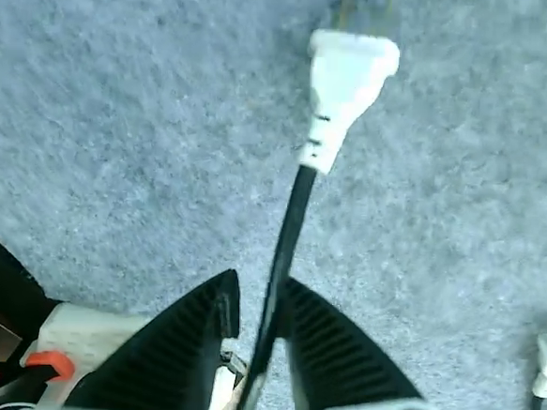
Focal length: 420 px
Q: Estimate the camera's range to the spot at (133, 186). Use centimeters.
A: about 16.6 cm
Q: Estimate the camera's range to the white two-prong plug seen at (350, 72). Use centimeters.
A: about 11.8 cm
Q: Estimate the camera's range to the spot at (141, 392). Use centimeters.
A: about 8.2 cm
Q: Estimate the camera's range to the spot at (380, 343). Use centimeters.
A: about 20.2 cm
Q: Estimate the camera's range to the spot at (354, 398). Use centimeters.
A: about 8.1 cm
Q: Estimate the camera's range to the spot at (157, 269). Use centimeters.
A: about 18.7 cm
